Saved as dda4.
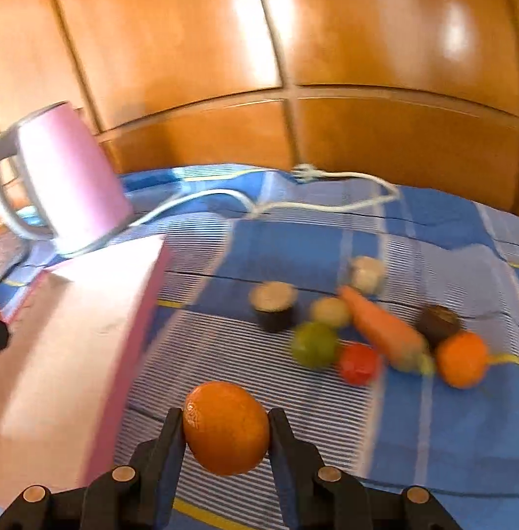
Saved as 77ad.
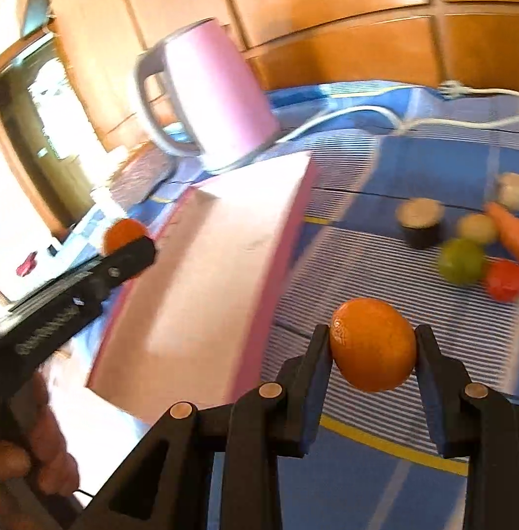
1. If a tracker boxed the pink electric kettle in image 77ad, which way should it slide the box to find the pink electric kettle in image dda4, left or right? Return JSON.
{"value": "left"}
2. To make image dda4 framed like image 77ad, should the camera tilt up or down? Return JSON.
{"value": "down"}
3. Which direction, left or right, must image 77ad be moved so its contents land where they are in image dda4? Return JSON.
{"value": "left"}
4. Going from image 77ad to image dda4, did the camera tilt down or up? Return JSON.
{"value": "up"}
